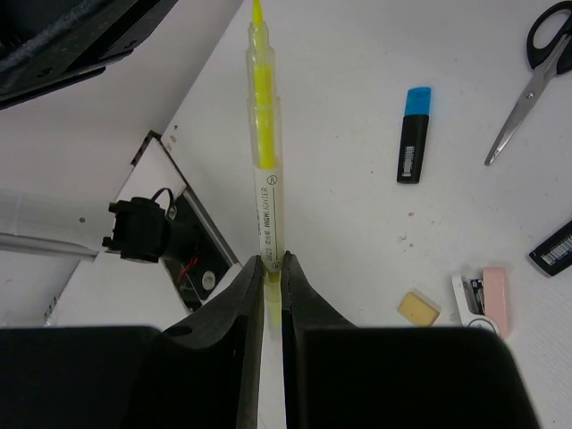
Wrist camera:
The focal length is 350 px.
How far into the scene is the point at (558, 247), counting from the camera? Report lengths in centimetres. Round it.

28

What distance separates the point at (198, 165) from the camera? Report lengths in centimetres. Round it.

63

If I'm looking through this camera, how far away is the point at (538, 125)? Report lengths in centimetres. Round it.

31

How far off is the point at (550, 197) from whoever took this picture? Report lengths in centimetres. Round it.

30

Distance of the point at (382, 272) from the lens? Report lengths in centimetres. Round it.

37

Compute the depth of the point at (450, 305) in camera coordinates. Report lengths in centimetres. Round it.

33

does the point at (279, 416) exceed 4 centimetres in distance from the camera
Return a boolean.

true

